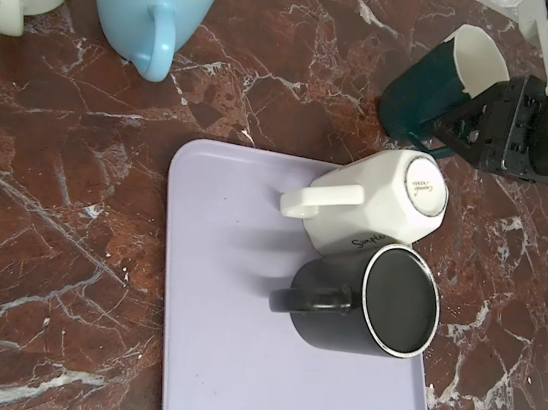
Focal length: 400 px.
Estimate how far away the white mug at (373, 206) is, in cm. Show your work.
True size ~ 12.4 cm
Endpoints: (307, 233), (443, 178)
Size in pixels = sqrt((443 - 307)**2 + (233 - 178)**2) = 147 px
Distance = focal length * true size / size in pixels = 400 * 12.4 / 147 = 33.7 cm
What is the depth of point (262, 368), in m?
0.343
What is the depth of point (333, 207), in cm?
34.5
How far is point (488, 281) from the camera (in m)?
0.517
